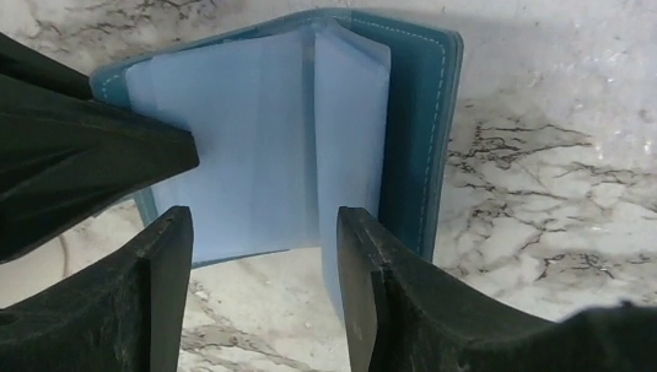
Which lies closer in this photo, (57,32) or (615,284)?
(615,284)

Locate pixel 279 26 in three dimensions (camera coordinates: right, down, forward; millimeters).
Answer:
(-17, -55, 178)

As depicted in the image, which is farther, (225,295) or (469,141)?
(225,295)

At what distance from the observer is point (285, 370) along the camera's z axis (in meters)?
0.283

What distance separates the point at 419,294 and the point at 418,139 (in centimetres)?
9.7

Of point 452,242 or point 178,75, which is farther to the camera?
point 452,242

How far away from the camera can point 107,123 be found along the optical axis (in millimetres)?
163

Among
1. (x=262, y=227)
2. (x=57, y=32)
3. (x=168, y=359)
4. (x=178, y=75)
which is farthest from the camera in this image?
(x=57, y=32)

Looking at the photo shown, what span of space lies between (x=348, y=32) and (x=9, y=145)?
0.112 metres

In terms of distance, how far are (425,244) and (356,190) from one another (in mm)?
32

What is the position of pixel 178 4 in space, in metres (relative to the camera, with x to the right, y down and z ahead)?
(-0.065, -0.079, 0.222)

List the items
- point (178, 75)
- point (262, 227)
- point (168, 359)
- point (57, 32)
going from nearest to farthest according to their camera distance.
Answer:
point (168, 359), point (178, 75), point (262, 227), point (57, 32)

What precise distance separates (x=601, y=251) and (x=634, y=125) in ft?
0.162

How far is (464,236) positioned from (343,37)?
10.0 cm

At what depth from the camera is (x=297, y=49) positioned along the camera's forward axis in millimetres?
178

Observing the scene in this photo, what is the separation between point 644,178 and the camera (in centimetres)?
19.4

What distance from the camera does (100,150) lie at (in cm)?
16.8

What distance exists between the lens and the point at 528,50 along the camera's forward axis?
18.9cm

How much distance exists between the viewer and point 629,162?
19.4 cm

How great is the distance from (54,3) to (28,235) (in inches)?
5.14

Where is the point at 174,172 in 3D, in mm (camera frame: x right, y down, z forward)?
(-56, -5, 190)

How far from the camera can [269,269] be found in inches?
10.27

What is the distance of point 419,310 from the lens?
0.079 metres
